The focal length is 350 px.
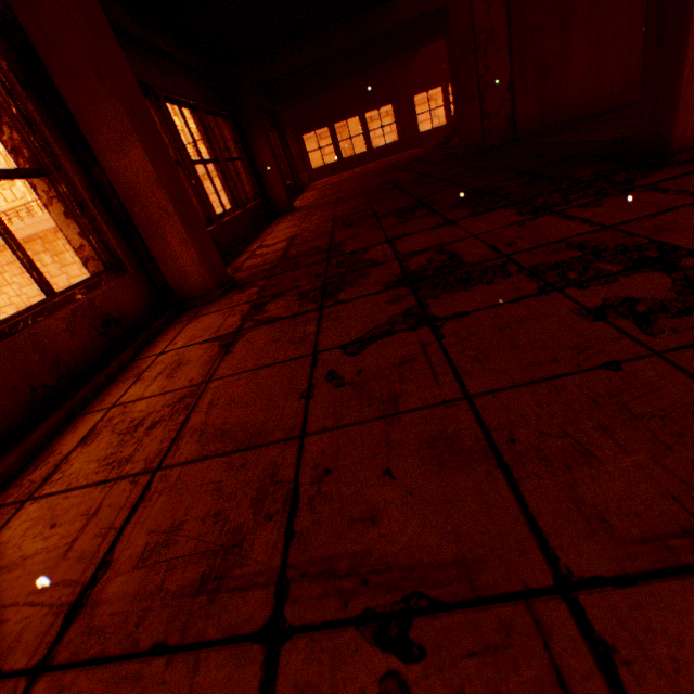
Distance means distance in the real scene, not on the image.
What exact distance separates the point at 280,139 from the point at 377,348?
38.8ft

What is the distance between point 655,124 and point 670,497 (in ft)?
10.6

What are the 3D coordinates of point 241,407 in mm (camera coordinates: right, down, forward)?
(-440, 251, 1444)

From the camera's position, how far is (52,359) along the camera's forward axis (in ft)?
6.34

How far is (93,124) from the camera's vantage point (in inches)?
96.0

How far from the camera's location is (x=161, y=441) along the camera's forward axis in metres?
1.40

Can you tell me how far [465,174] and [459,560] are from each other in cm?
547

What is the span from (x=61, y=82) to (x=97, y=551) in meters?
2.96

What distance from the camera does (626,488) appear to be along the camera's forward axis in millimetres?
732

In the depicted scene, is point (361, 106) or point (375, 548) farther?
point (361, 106)

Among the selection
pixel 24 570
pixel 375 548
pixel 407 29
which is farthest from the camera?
pixel 407 29

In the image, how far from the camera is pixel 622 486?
738mm

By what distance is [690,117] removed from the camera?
2451 millimetres

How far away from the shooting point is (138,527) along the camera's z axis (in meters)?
1.04

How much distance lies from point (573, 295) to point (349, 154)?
1441 inches

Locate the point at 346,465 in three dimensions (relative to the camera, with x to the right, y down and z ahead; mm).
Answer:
(-2, 345, 1009)

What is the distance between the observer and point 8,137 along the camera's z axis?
8.12 ft

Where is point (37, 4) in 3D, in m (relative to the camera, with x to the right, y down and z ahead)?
(-1.91, -2.11, 2.14)

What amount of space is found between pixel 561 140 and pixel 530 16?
8.88 ft

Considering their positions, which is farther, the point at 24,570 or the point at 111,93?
the point at 111,93

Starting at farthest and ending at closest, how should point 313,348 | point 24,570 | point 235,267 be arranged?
point 235,267 > point 313,348 > point 24,570

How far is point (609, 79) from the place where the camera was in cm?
637

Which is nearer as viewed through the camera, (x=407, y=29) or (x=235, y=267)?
(x=235, y=267)
